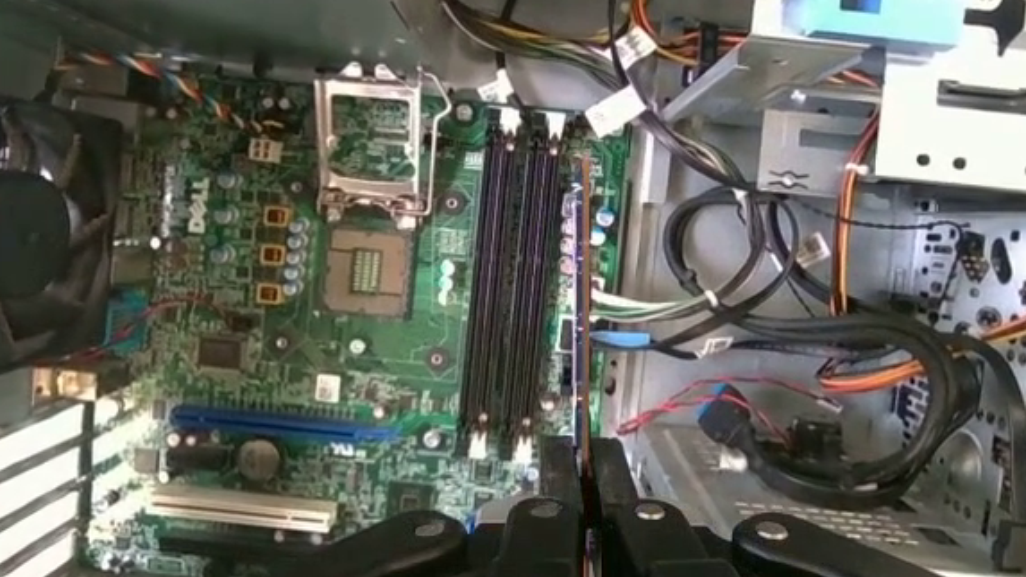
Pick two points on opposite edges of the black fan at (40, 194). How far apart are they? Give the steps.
Actual size ≈ 9.1 cm
Edge pixels: (40, 104), (40, 359)
Size in the image = 359 − 104 = 255 px
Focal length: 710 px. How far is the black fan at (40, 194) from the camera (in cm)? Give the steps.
Distance from the camera = focal length × actual size / size in the image = 710 × 9.1 / 255 = 25.3 cm
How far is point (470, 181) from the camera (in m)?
0.339
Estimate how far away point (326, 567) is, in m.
0.095
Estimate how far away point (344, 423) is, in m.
0.342
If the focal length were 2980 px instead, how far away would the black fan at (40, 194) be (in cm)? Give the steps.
Distance from the camera = focal length × actual size / size in the image = 2980 × 9.1 / 255 = 106.3 cm
